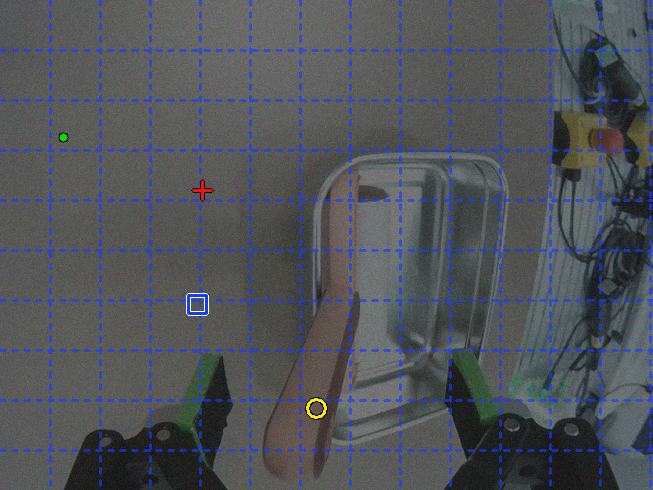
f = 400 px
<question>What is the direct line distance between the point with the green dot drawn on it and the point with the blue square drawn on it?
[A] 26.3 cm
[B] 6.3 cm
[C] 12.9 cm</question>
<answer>[C] 12.9 cm</answer>
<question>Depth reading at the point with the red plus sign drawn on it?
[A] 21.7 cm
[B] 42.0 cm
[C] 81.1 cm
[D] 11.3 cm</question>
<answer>[A] 21.7 cm</answer>
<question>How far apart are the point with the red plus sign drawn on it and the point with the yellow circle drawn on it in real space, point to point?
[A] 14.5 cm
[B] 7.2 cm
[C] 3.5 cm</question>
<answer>[A] 14.5 cm</answer>
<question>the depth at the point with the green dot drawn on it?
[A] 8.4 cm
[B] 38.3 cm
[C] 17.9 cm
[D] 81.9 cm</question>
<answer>[C] 17.9 cm</answer>
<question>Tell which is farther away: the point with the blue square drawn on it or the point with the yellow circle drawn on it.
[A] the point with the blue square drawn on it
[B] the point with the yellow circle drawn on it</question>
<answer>[A] the point with the blue square drawn on it</answer>
